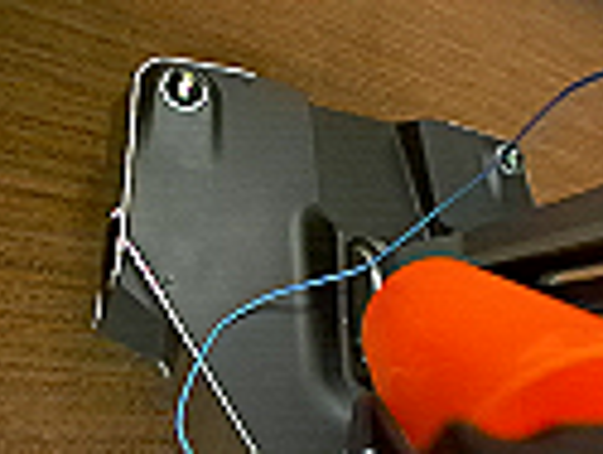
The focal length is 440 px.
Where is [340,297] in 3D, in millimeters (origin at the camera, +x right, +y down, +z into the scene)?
(41, 73, 457)

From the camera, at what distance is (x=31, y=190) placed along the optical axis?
2.025ft

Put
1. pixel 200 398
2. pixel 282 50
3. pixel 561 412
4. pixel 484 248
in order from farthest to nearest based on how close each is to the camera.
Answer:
pixel 282 50 > pixel 200 398 > pixel 484 248 > pixel 561 412

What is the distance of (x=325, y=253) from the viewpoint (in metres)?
0.49

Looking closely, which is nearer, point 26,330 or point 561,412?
point 561,412

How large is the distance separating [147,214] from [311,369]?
0.754 ft

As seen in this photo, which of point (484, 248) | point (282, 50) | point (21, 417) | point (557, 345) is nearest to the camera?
point (557, 345)

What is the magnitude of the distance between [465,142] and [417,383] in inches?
26.19

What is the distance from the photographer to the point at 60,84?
65.7 cm

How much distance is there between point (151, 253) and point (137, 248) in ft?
0.05

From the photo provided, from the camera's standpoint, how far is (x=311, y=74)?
799mm

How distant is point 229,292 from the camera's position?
0.45 metres

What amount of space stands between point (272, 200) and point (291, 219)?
32 mm

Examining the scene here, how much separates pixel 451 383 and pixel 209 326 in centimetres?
34.0

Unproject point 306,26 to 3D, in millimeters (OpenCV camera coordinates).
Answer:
(10, -400, 872)

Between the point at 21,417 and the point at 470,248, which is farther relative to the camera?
the point at 21,417

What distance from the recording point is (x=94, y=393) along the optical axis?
56.8cm

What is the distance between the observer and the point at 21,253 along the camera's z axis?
60.0cm

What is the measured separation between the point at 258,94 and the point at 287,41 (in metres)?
0.32

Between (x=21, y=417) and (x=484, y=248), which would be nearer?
(x=484, y=248)

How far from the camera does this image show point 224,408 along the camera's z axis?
1.344ft

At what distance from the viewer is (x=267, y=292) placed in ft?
1.53

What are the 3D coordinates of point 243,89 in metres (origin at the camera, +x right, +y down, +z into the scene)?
(-0.074, -0.178, 0.567)
